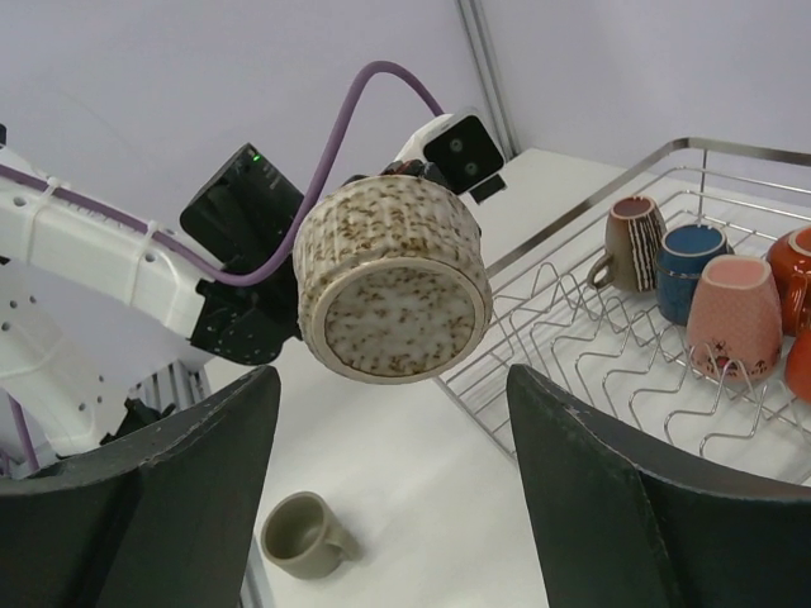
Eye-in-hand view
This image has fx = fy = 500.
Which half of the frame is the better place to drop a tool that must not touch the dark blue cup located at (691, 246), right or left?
left
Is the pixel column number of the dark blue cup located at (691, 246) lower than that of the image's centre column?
no
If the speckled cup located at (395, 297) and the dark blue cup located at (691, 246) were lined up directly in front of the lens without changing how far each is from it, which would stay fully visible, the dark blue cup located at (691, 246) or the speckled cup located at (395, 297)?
the speckled cup
